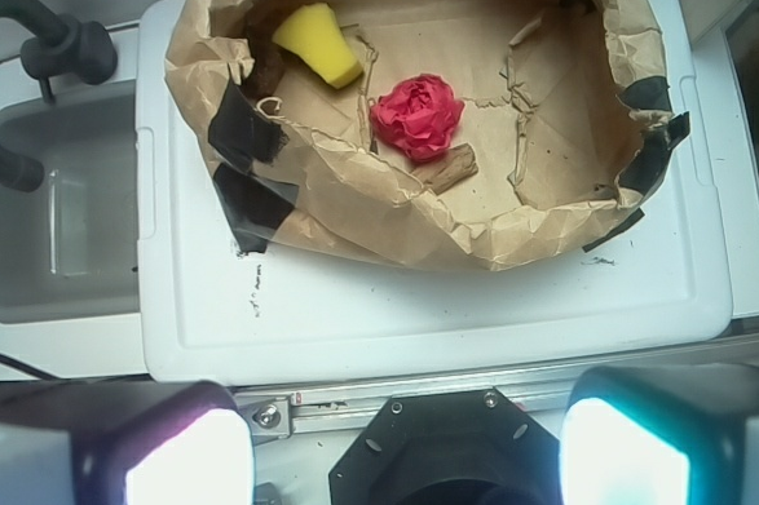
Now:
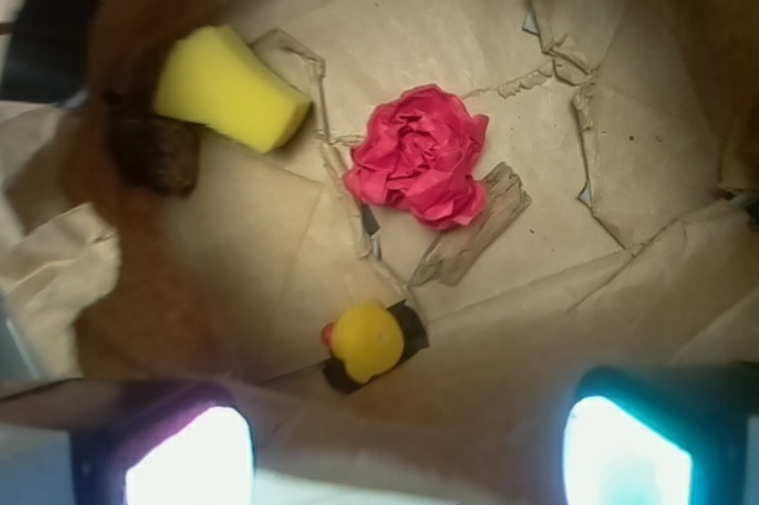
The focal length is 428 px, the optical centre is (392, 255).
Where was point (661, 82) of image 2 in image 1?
[573, 124]
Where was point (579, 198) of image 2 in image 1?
[508, 178]
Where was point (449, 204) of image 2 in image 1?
[428, 133]
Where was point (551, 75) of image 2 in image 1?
[509, 102]
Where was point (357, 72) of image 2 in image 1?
[395, 66]
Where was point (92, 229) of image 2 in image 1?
[242, 53]
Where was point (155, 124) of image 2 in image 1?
[268, 46]
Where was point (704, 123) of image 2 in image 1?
[594, 154]
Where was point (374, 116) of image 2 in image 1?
[398, 84]
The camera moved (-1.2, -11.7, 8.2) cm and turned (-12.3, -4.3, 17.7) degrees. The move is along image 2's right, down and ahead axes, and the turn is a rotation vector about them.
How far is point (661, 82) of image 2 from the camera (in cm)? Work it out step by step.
Match in image 1: (573, 124)
Lens distortion: too large to triangulate
Depth by eye ≈ 18.1 cm
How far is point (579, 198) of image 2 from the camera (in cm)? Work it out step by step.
Match in image 1: (508, 178)
Lens distortion: small
Without the rotation = (508, 178) rotated by (12.3, 4.3, -17.7) degrees = (506, 35)
Parallax in y = 35 − 198 = -163 px
Pixels from centre = 35 − 255 = -220 px
Depth = (focal length × move down − pixels from centre × move ahead) / parallax = (428 × (-11.7) − (-220) × 8.2) / (-163) = (-5007.6 − (-1804)) / (-163) = -3203.6 / (-163) = 19.7 cm
